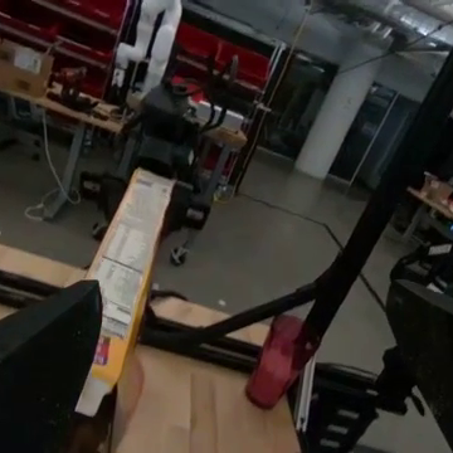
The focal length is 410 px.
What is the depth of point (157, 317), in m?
0.819
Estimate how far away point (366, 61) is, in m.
5.216
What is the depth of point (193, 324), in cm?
86.4
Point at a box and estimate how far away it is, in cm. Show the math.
Position in the image: (18, 64)
Edge pixels: (11, 91), (22, 47)
Span in pixels = √((22 − 11)² + (91 − 47)²) = 45 px
Real span ≈ 25.8 cm
Distance = focal length × real span / span in pixels = 410 × 25.8 / 45 = 235.1 cm
